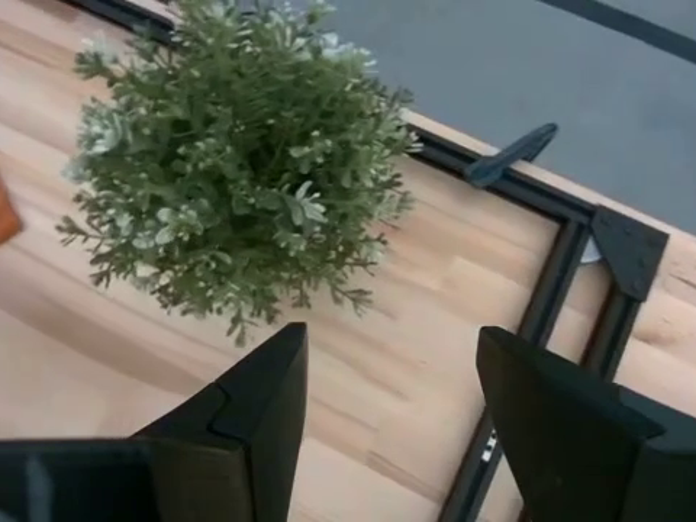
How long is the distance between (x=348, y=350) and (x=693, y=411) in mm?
275

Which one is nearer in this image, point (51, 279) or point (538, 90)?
point (51, 279)

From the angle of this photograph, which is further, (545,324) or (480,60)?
(480,60)

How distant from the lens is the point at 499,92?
1.364 meters

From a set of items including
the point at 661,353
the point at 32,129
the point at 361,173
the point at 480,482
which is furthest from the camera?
the point at 32,129

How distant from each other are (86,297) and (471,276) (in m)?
0.325

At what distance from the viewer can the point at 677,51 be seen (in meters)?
1.403

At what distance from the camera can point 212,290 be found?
230mm

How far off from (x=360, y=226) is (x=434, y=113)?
1192mm

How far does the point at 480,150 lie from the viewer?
406 mm

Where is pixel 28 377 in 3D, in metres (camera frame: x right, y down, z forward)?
(-0.262, 0.096, 0.380)

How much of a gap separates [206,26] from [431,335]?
275 mm

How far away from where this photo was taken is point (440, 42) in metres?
1.397

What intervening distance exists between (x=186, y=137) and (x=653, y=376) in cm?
38.4

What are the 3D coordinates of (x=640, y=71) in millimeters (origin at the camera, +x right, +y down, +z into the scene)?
(852, -552, 1386)

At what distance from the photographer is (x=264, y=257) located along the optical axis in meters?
0.237

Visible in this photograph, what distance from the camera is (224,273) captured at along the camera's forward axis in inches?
8.95

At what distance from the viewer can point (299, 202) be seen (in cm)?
22.1

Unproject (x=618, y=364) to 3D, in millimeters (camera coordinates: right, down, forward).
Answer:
(205, 79, 359)

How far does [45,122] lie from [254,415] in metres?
0.476

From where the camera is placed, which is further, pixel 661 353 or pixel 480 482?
pixel 661 353

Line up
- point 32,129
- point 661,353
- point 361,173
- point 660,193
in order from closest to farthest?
1. point 361,173
2. point 661,353
3. point 32,129
4. point 660,193

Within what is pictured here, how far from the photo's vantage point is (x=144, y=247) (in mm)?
208
